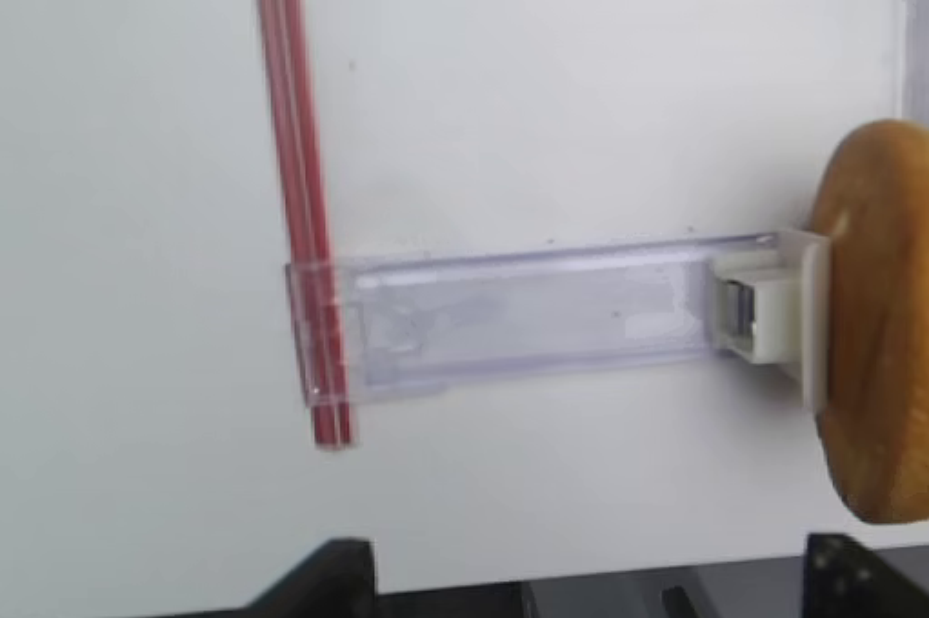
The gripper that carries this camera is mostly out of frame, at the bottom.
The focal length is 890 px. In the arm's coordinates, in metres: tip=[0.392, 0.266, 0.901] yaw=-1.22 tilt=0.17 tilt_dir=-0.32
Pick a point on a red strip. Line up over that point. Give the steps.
Red strip: at (317, 299)
Where the gripper would land: (532, 376)
Gap right in the image: about -0.058 m
Gap up in the image: about 0.023 m
Image right, in the arm's axes = (cos(yaw), sin(yaw)) = (cos(-1.22), sin(-1.22)) = (0.344, -0.939)
Image up, in the arm's axes = (-sin(yaw), cos(yaw)) = (0.939, 0.344)
Move = gap right * image right + gap up * image up = -0.058 * (0.344, -0.939) + 0.023 * (0.939, 0.344) = (0.002, 0.062) m
New position = tip + move = (0.392, 0.266) + (0.002, 0.062) = (0.394, 0.328) m
Distance to move = sqrt(0.002^2 + 0.062^2) = 0.062 m
Lined up already (within 0.02 m)? 0.062 >= 0.02, so no
